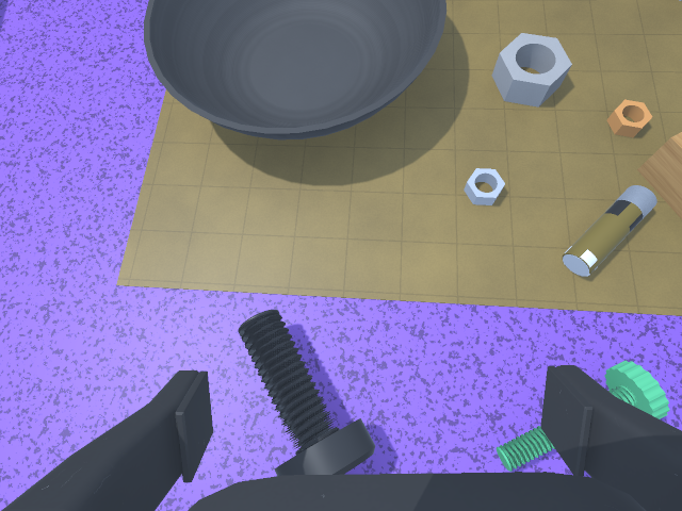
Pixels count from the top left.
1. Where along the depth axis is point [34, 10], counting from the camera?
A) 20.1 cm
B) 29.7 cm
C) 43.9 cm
B
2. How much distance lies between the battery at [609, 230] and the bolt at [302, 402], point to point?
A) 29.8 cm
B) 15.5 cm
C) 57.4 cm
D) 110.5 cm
B
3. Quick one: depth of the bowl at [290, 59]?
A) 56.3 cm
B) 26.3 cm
B
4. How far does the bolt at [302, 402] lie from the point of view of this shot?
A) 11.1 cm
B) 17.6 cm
B
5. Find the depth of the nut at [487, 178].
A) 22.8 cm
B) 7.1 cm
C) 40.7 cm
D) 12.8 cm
A
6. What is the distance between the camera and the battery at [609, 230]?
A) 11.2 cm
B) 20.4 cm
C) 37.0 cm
B
